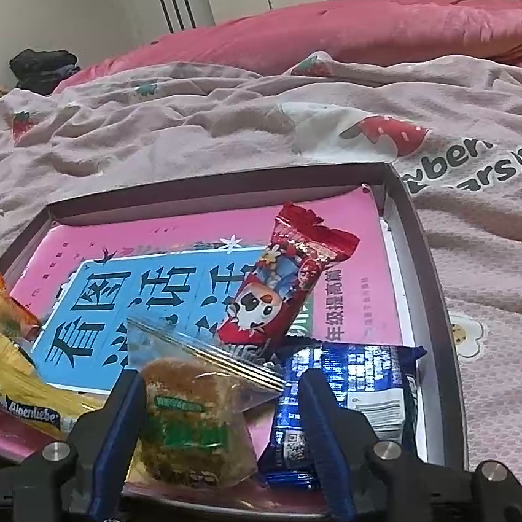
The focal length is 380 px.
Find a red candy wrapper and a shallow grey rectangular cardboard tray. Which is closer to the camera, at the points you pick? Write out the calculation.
Red candy wrapper: pixel (302, 248), depth ≈ 15.3 cm
Shallow grey rectangular cardboard tray: pixel (254, 187), depth ≈ 27.9 cm
Compare the depths: 15.3 < 27.9
Closer to the camera: red candy wrapper
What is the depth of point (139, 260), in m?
0.271
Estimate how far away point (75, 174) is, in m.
0.433
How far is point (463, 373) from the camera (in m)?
0.148
